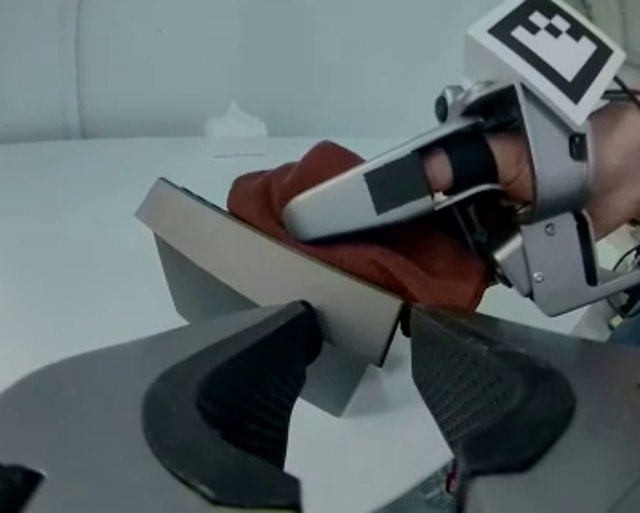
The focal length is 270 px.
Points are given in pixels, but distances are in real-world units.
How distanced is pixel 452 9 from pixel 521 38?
0.962m

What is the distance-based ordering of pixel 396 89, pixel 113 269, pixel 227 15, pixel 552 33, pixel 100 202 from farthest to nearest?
pixel 396 89 → pixel 227 15 → pixel 100 202 → pixel 113 269 → pixel 552 33

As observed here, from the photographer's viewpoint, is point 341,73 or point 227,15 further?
point 341,73

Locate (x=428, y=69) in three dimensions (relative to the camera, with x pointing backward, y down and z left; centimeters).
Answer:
(-72.4, -61.7, -36.4)

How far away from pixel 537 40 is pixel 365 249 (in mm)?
126

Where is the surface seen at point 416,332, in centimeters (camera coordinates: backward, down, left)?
(-10.1, 3.0, -3.5)

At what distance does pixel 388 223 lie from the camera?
11.7cm

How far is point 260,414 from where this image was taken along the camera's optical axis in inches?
3.18

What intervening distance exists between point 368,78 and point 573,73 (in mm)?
728

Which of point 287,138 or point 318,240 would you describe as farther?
point 287,138

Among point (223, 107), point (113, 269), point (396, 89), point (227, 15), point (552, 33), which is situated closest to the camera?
point (552, 33)

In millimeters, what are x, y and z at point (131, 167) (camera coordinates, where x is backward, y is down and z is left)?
(-380, -122, 303)

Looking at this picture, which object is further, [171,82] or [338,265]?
[171,82]

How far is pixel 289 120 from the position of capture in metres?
0.635

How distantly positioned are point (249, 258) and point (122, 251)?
223 mm

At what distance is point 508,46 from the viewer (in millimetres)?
73

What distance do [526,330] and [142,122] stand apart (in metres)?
0.673

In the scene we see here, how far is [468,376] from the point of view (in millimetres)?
70

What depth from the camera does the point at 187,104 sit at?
505 millimetres

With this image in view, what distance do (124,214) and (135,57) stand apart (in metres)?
0.365

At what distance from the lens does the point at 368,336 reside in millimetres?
110

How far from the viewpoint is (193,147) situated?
459 millimetres

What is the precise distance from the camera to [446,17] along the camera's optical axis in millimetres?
613
